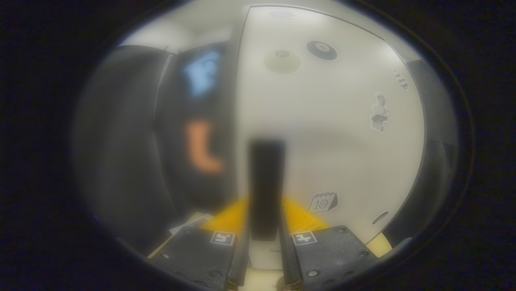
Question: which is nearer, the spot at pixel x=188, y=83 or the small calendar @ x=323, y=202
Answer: The small calendar @ x=323, y=202.

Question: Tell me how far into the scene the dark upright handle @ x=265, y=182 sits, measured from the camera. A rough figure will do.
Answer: Approx. 5 inches.

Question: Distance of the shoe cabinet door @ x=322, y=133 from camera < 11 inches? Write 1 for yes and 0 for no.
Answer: 1

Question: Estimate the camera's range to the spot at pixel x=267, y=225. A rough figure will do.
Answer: Approx. 5 inches.

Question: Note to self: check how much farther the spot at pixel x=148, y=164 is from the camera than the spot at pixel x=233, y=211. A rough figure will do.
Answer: Approx. 20 inches.

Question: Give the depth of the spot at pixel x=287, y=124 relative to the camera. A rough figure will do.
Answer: Approx. 5 inches.

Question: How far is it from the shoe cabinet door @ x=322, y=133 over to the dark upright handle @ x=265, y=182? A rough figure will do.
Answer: Approx. 3 inches.

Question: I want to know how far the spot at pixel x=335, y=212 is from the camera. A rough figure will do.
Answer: Approx. 6 inches.

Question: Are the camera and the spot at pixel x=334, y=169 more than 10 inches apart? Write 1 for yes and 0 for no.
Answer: 0

